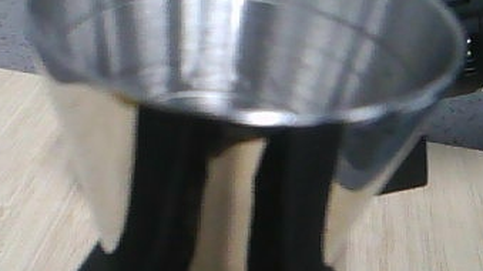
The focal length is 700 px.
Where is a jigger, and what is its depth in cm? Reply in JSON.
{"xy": [248, 80], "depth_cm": 9.9}
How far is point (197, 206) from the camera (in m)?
0.065
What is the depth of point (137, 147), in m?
0.063
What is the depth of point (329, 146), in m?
0.062
